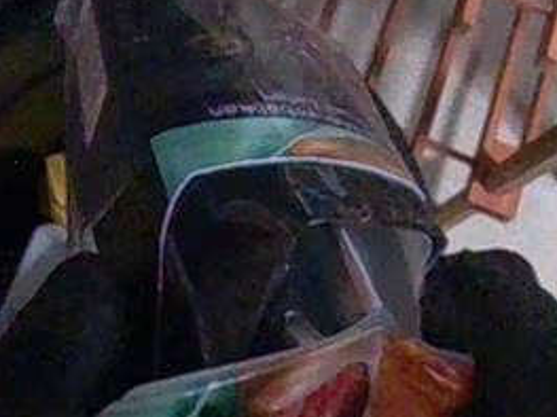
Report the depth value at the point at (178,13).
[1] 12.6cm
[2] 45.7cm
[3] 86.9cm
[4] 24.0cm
1
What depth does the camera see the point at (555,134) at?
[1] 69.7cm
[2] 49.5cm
2
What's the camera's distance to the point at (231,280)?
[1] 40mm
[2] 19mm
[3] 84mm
3
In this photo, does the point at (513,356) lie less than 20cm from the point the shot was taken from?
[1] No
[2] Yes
2
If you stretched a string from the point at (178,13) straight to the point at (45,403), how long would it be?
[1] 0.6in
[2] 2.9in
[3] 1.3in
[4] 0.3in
2
